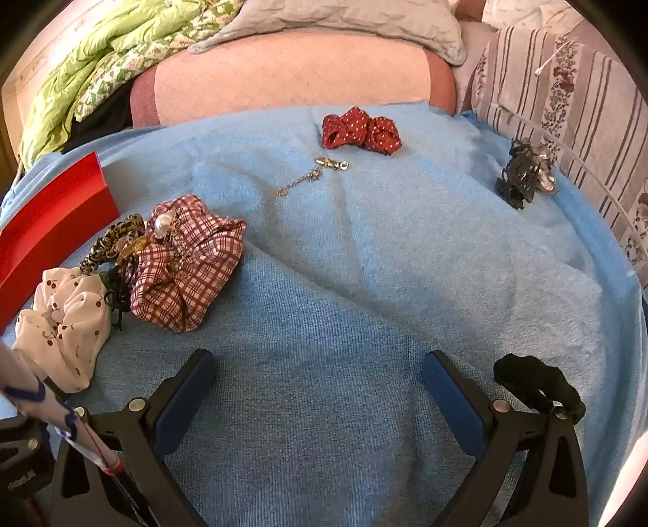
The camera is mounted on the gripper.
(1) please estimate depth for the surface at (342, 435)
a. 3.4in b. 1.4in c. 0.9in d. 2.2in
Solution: a
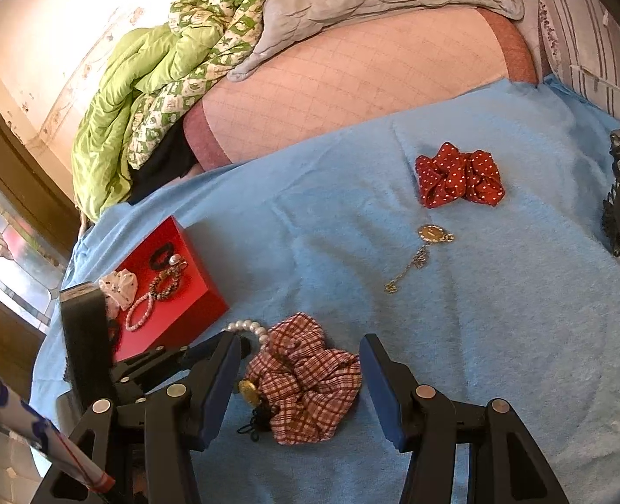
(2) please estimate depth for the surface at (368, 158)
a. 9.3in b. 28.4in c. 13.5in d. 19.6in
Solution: c
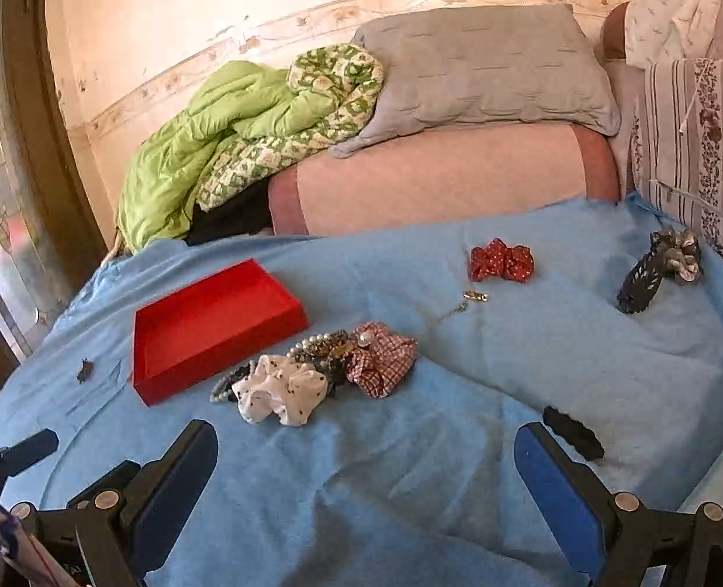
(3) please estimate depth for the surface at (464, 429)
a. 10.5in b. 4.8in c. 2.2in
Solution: a
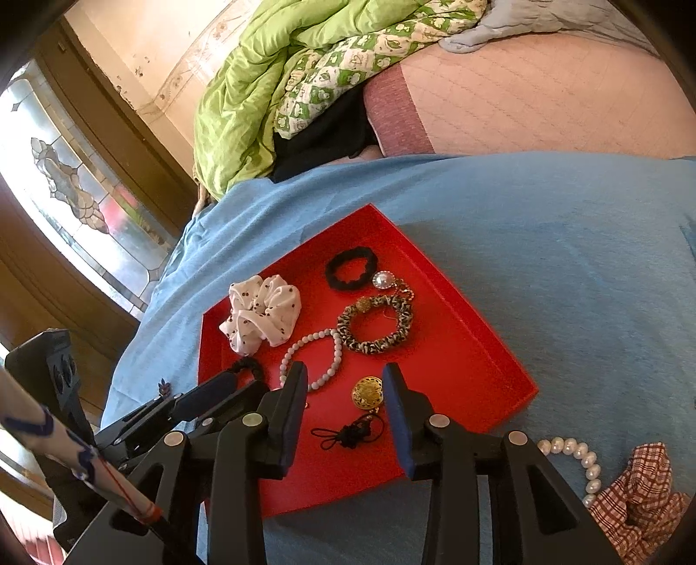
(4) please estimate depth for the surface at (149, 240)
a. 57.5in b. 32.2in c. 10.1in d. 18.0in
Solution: b
